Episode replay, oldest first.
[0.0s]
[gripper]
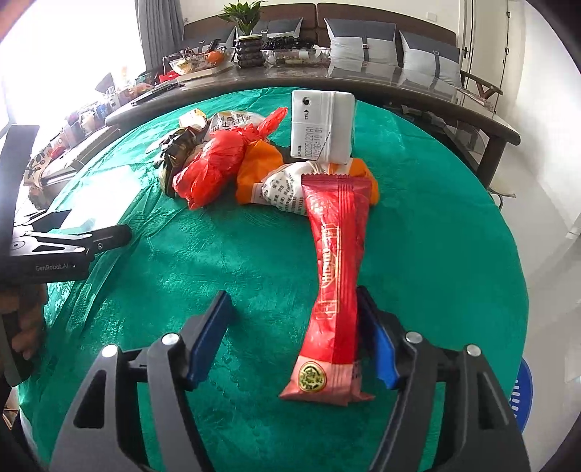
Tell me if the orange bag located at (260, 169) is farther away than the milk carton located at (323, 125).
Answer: Yes.
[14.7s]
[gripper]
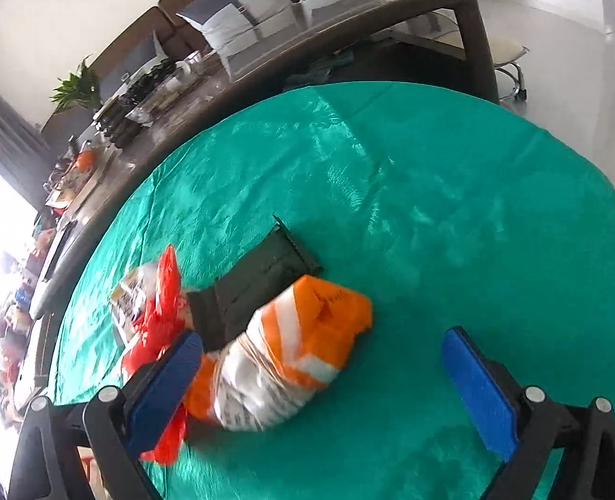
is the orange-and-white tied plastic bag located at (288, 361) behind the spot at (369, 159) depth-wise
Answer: No.
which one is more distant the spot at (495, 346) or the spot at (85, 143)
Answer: The spot at (85, 143).
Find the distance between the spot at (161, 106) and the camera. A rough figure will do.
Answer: 53 cm.
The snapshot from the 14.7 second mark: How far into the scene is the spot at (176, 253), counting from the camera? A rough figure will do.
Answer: 25 cm.
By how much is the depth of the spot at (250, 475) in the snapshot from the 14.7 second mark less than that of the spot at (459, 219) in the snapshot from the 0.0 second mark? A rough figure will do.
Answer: 5 cm.
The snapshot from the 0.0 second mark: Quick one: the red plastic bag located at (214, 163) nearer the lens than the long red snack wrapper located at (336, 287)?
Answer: No.
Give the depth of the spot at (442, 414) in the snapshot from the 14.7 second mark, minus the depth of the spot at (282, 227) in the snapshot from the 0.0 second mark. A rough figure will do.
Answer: -6 cm.
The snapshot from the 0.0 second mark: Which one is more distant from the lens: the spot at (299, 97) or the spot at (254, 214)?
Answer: The spot at (254, 214).
